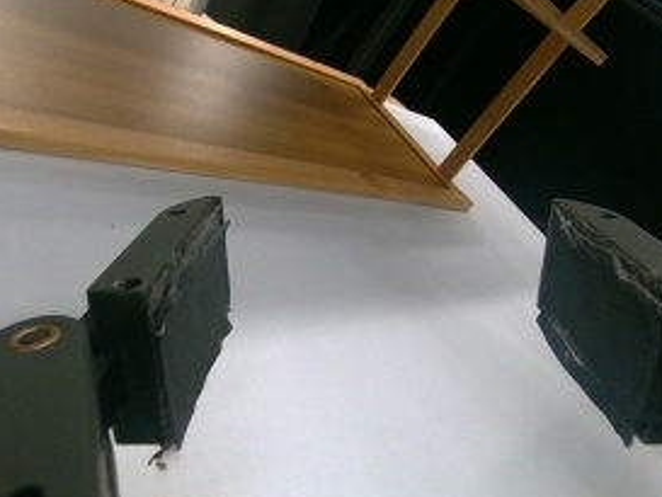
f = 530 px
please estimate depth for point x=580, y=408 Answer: 376 mm from the camera.
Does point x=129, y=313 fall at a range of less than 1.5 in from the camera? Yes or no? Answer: No.
